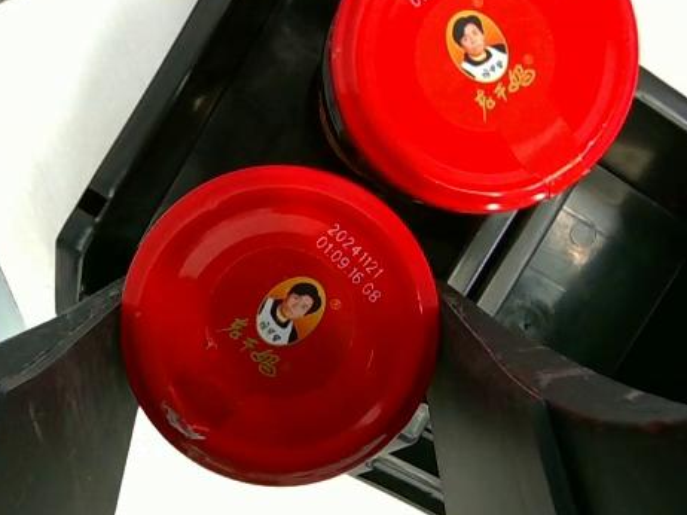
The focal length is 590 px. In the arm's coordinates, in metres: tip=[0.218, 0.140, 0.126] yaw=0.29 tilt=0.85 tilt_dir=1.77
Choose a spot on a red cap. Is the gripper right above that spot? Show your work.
Red cap: pixel (281, 301)
Where the gripper would land: (284, 290)
Gap right in the picture ≈ -0.003 m
Gap up in the picture ≈ 0.004 m
Picture right, in the arm's axes = (cos(yaw), sin(yaw)) = (cos(0.29), sin(0.29)) = (0.958, 0.286)
Picture up, in the arm's axes = (-sin(yaw), cos(yaw)) = (-0.286, 0.958)
Move = gap right × picture right + gap up × picture up = -0.003 × (0.958, 0.286) + 0.004 × (-0.286, 0.958) = (-0.004, 0.003) m
Target = tip + move = (0.218, 0.140) + (-0.004, 0.003) = (0.214, 0.143) m
Length of the move = √((-0.004)² + 0.003²) = 0.005 m
Lined up (within 0.02 m)? 0.005 < 0.02, so yes
